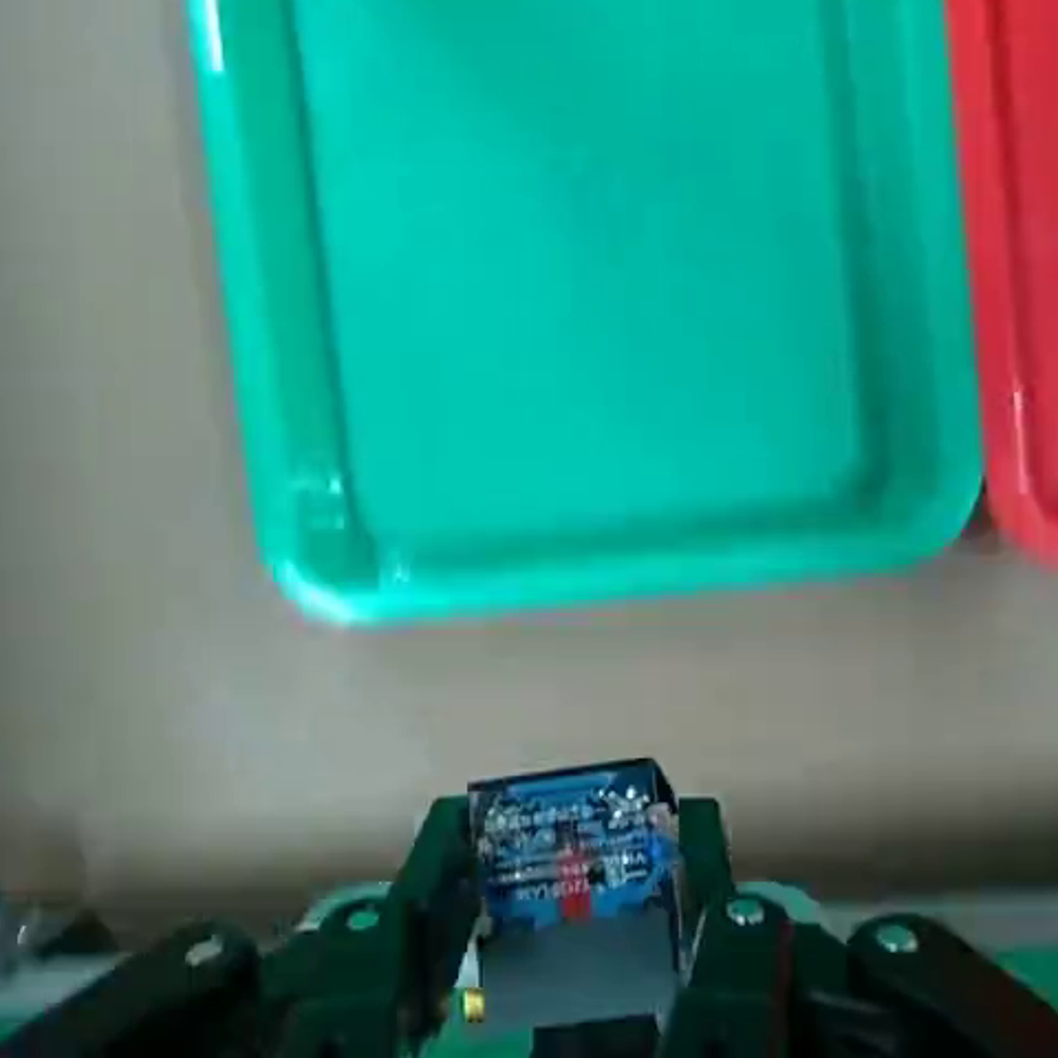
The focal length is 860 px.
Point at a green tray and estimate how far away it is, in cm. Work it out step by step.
Pixel: (598, 296)
Edges: (227, 316), (961, 254)
Size in pixels = √((961 - 227)² + (316 - 254)²) = 737 px
Actual size ≈ 26.5 cm
Distance from the camera = focal length · actual size / size in pixels = 860 · 26.5 / 737 = 30.9 cm
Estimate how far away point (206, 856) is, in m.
0.356
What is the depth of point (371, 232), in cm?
33.4
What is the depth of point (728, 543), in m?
0.317
